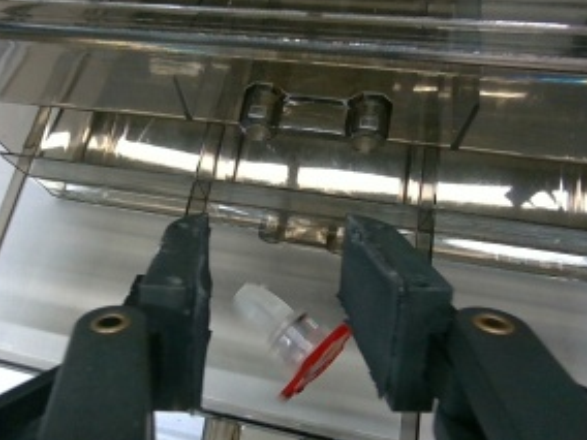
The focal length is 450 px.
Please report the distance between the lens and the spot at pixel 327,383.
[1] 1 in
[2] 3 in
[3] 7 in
3
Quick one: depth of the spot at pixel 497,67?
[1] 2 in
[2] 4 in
2
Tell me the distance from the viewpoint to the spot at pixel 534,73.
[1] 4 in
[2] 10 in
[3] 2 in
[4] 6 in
1
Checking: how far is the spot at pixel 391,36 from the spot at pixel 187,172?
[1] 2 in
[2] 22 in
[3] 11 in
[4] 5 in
4
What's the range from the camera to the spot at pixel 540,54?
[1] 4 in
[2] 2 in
1
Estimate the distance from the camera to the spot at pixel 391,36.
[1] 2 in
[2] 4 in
2
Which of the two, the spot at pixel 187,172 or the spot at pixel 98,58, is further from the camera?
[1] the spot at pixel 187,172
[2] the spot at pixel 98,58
1
